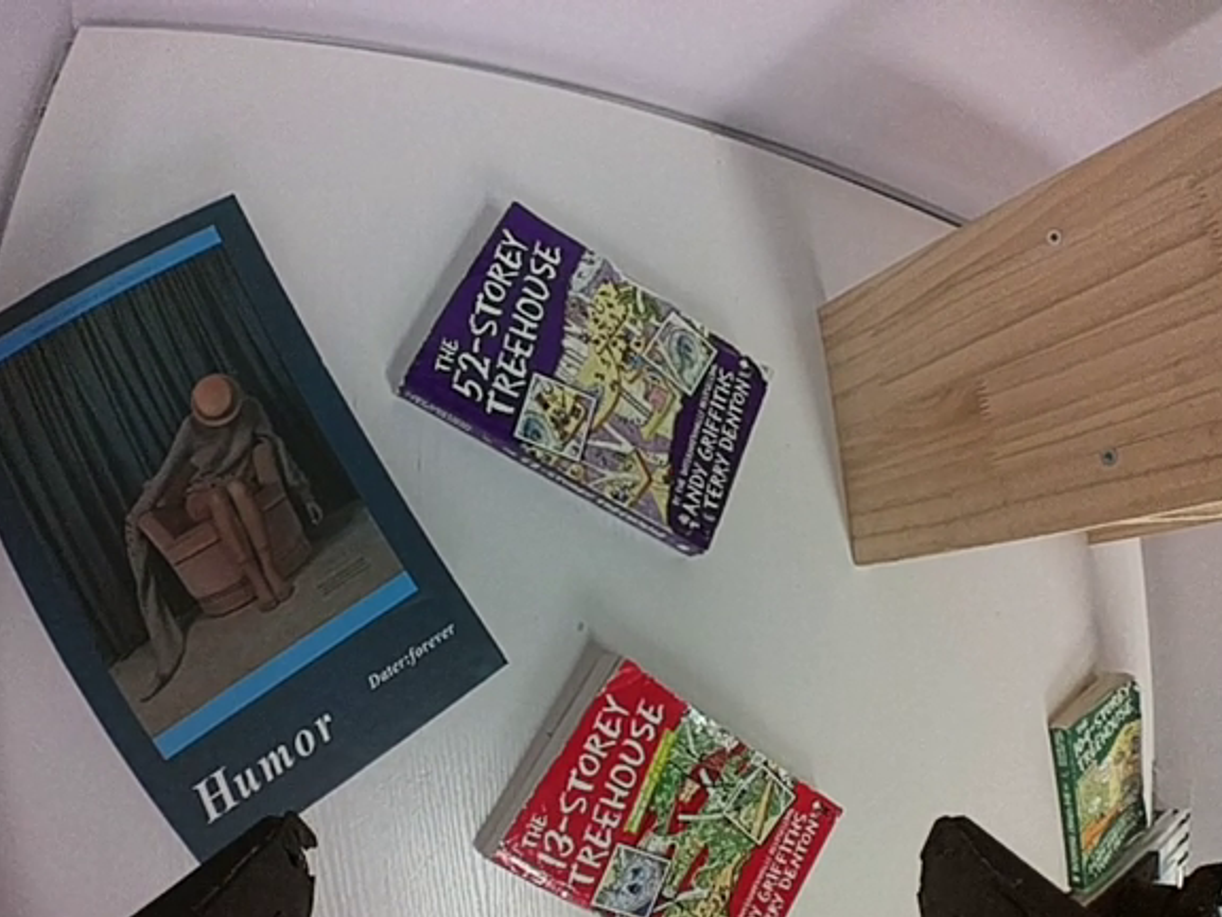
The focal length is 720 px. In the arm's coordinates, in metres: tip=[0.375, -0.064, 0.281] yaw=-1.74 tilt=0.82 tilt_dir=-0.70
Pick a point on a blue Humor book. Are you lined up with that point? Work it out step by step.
Blue Humor book: at (251, 610)
Spot straight below the gripper: (366, 727)
Error right in the picture ≈ -0.054 m
Error up in the picture ≈ 0.049 m
Picture right, in the arm's axes = (cos(yaw), sin(yaw)) = (cos(-1.74), sin(-1.74)) = (-0.168, -0.986)
Picture up, in the arm's axes = (-sin(yaw), cos(yaw)) = (0.986, -0.168)
Move = error right × picture right + error up × picture up = -0.054 × (-0.168, -0.986) + 0.049 × (0.986, -0.168) = (0.057, 0.045) m
Goal = tip + move = (0.375, -0.064) + (0.057, 0.045) = (0.432, -0.019) m
Length of the move = √(0.057² + 0.045²) = 0.073 m
Lined up (within 0.02 m)? 0.073 ≥ 0.02, so no
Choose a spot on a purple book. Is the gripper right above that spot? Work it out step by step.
Purple book: at (552, 359)
Spot straight below the gripper: (366, 727)
Error right in the picture ≈ 0.091 m
Error up in the picture ≈ 0.198 m
Picture right, in the arm's axes = (cos(yaw), sin(yaw)) = (cos(-1.74), sin(-1.74)) = (-0.168, -0.986)
Picture up, in the arm's axes = (-sin(yaw), cos(yaw)) = (0.986, -0.168)
Move = error right × picture right + error up × picture up = 0.091 × (-0.168, -0.986) + 0.198 × (0.986, -0.168) = (0.180, -0.123) m
Goal = tip + move = (0.375, -0.064) + (0.180, -0.123) = (0.555, -0.187) m
Length of the move = √(0.180² + (-0.123)²) = 0.218 m
Lined up (within 0.02 m)? 0.218 ≥ 0.02, so no
